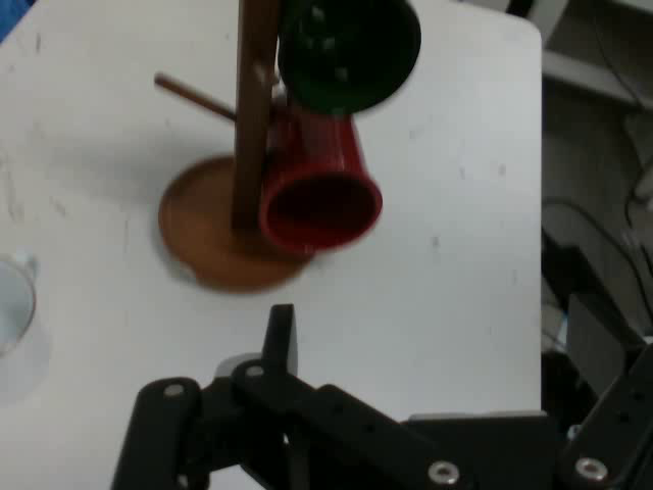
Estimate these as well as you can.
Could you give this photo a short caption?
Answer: Mugs hanging on a wooden stand
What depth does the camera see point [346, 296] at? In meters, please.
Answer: Approximately 0.540 meters.
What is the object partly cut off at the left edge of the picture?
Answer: It is a white mug.
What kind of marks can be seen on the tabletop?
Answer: The tabletop has scattered faint grey scuffs and smudges.
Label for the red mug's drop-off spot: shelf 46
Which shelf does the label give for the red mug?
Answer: Shelf 46
